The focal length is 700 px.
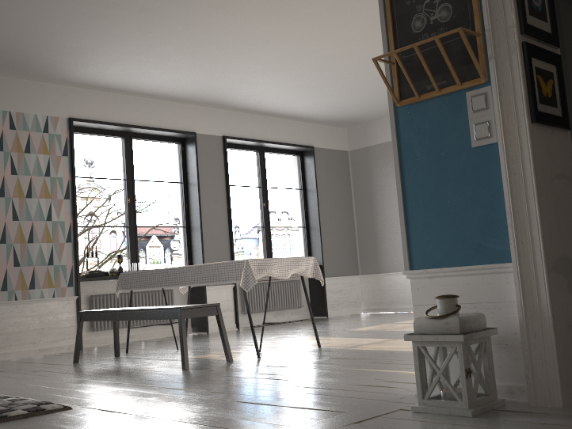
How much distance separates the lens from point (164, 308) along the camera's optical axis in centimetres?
536

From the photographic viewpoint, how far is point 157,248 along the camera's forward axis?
4571 centimetres

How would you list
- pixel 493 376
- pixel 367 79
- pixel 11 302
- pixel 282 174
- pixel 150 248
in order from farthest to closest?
1. pixel 282 174
2. pixel 150 248
3. pixel 367 79
4. pixel 11 302
5. pixel 493 376

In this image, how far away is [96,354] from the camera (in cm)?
704

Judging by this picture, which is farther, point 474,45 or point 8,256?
point 8,256

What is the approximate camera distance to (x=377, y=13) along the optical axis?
6.51 meters

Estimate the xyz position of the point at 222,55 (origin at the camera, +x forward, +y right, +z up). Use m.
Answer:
(7.35, -0.67, 1.68)

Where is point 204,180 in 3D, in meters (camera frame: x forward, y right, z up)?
(9.24, -1.09, 0.46)

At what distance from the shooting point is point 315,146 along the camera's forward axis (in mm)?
10916

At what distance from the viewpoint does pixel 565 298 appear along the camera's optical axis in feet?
9.92

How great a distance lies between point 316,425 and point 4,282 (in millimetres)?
5285

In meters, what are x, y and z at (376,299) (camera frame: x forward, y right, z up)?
(11.05, 1.42, -1.33)

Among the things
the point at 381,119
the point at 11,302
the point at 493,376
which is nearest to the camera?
the point at 493,376

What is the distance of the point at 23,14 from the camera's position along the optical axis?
19.2 ft

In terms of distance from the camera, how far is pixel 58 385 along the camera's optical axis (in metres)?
4.73

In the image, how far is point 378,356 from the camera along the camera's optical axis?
201 inches

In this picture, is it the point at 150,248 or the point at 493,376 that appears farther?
the point at 150,248

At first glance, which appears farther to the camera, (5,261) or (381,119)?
(381,119)

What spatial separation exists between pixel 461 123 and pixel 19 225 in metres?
5.52

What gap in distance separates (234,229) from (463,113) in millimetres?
47726

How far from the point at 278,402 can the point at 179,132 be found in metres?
6.03

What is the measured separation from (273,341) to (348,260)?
4.30 metres

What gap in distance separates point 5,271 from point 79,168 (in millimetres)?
36622
